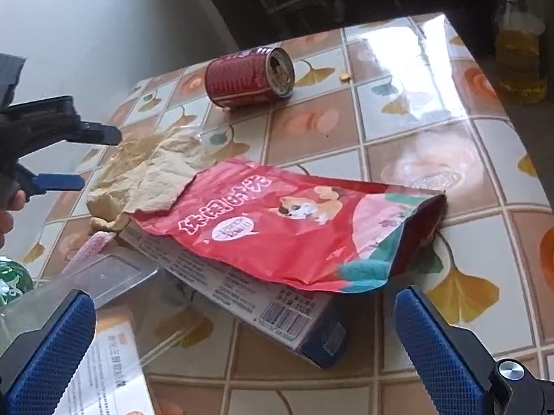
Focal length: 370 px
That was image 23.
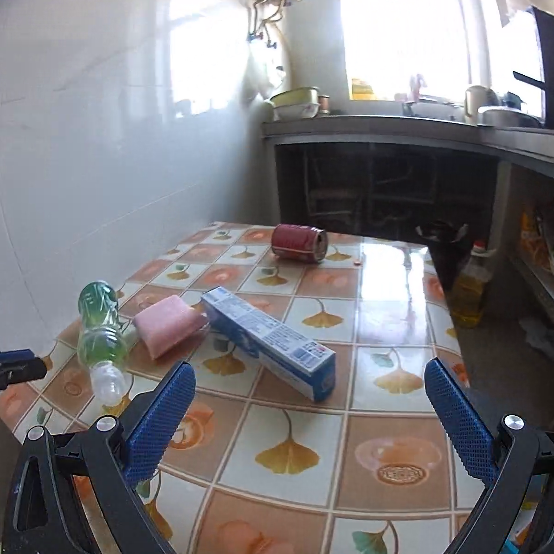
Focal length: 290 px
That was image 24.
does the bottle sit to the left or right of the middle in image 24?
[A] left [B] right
A
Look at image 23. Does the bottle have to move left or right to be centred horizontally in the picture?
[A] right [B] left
B
